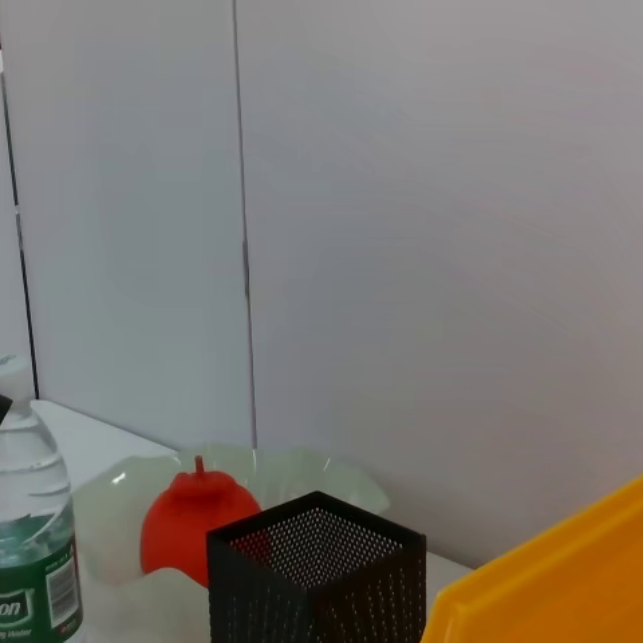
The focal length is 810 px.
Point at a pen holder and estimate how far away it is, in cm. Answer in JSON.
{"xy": [315, 569], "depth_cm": 40.7}
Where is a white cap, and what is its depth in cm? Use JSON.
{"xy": [2, 374], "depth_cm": 42.4}
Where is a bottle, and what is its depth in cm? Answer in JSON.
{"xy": [11, 498], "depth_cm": 42.4}
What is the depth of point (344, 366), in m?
0.62
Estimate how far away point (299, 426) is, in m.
0.67
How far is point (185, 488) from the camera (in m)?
0.54
